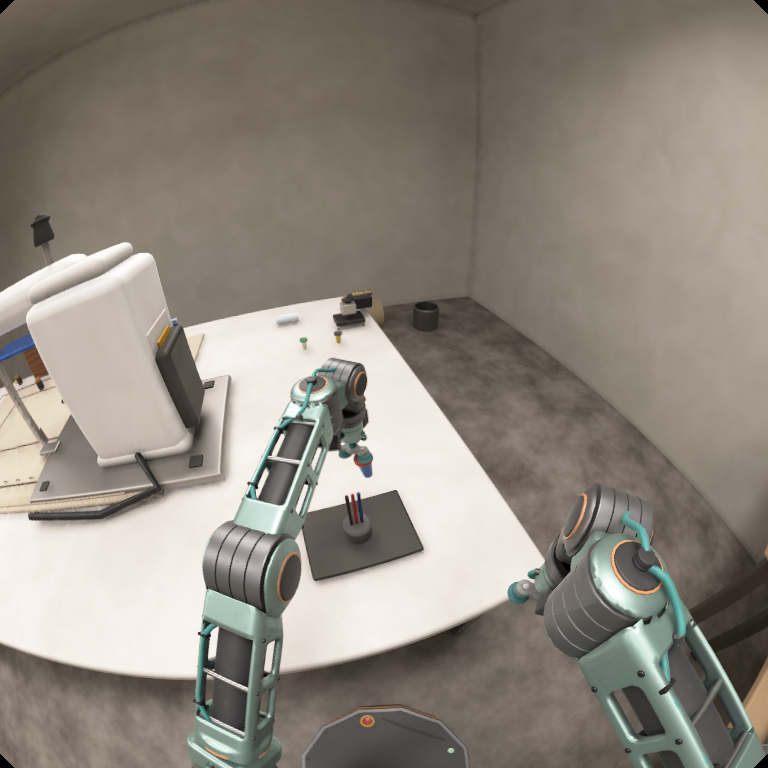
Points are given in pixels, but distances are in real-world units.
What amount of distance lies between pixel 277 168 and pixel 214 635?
3.534 metres

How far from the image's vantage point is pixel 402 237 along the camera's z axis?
137.34 inches

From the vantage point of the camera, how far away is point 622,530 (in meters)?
0.184

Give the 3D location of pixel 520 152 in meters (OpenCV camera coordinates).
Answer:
(1.400, -2.374, 2.490)

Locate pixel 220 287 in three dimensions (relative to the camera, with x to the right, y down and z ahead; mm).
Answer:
(-1800, -1062, 3117)

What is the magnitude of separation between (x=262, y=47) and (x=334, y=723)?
15.412ft

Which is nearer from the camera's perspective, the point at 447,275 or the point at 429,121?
the point at 429,121

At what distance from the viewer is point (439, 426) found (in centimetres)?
108.3

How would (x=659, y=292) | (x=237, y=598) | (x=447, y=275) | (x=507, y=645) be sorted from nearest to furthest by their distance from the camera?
(x=237, y=598) → (x=507, y=645) → (x=659, y=292) → (x=447, y=275)

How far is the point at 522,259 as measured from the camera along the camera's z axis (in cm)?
303.2

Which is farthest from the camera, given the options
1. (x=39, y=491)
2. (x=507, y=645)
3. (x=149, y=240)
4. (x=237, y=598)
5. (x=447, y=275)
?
(x=447, y=275)

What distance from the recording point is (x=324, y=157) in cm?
269.7

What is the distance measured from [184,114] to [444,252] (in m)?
3.426

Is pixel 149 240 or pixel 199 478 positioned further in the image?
pixel 149 240

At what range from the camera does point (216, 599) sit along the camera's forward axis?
24.9 cm

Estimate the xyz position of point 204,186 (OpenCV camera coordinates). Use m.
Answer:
(-1.802, -1.983, 2.449)

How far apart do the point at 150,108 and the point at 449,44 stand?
3.296 m

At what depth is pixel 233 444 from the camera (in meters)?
1.011

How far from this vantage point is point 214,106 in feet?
6.516

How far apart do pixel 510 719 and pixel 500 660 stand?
300 mm

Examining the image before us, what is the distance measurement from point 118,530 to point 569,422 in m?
2.702

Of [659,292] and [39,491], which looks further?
[659,292]

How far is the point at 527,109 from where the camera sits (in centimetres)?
213.3
